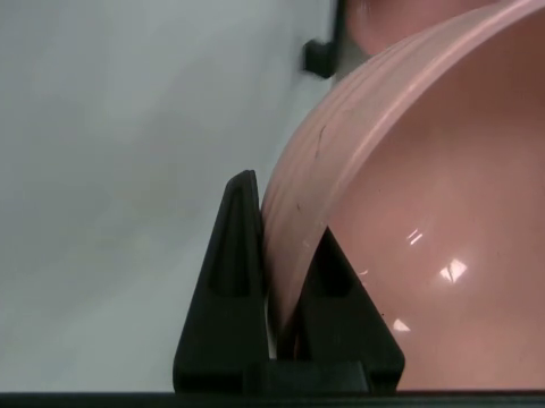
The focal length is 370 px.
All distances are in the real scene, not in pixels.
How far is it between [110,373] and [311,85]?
0.780 ft

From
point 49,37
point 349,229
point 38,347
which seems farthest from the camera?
point 38,347

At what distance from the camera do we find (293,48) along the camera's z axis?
0.202 m

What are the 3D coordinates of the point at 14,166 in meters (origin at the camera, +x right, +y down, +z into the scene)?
(-0.087, -0.013, 0.119)

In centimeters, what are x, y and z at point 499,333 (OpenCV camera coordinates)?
(8.5, 4.9, 14.8)

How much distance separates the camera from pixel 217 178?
0.217 m

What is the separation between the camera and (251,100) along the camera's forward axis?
200 millimetres

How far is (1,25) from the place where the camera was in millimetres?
95

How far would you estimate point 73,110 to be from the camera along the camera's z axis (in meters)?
0.125

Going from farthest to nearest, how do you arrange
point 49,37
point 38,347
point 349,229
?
point 38,347, point 349,229, point 49,37

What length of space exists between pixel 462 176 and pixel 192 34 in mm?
116

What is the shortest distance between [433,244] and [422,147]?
0.131 feet

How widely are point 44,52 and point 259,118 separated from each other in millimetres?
125

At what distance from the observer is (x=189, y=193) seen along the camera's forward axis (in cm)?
20.4

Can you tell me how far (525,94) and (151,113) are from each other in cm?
13.2

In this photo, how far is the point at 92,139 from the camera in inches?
5.41

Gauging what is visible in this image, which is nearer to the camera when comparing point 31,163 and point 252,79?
point 31,163

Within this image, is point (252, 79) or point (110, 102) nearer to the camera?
point (110, 102)

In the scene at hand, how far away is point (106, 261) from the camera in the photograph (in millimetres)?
182

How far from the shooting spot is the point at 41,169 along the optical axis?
0.418ft

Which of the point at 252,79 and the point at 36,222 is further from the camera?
the point at 252,79

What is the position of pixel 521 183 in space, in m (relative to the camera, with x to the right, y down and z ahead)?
(0.090, -0.008, 0.144)
